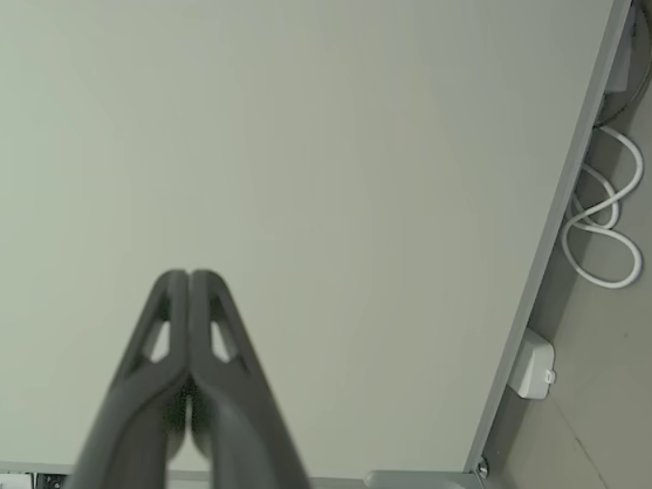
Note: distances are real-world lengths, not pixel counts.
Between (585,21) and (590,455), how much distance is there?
0.570 m

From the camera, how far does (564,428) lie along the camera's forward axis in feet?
3.075

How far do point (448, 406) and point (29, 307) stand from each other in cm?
68.5

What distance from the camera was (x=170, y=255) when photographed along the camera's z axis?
0.778 meters

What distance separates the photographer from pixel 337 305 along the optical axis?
2.839 ft

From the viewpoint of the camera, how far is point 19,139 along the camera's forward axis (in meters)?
0.669

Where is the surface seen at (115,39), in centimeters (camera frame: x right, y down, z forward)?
(-24.4, -24.2, 64.0)

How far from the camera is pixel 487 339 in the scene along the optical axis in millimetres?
935

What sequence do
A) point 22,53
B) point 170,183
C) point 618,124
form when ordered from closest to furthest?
1. point 22,53
2. point 170,183
3. point 618,124

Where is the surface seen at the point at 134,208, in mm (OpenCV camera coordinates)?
(-257, -49, 741)

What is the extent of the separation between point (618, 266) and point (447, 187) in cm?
24.4

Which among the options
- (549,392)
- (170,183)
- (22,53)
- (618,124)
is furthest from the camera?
(549,392)

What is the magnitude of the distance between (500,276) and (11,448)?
845mm

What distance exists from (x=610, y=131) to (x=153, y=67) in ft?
1.967

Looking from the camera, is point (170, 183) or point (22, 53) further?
point (170, 183)

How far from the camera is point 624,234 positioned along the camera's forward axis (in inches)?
32.63

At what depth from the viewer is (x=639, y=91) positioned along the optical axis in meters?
0.812

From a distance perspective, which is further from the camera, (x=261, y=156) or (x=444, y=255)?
(x=444, y=255)

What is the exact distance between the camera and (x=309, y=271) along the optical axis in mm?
831

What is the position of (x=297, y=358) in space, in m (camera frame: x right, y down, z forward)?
(-0.045, 0.178, 0.900)

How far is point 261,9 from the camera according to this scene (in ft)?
2.161

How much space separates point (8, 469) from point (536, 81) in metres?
1.029

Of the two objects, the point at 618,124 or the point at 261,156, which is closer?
the point at 261,156
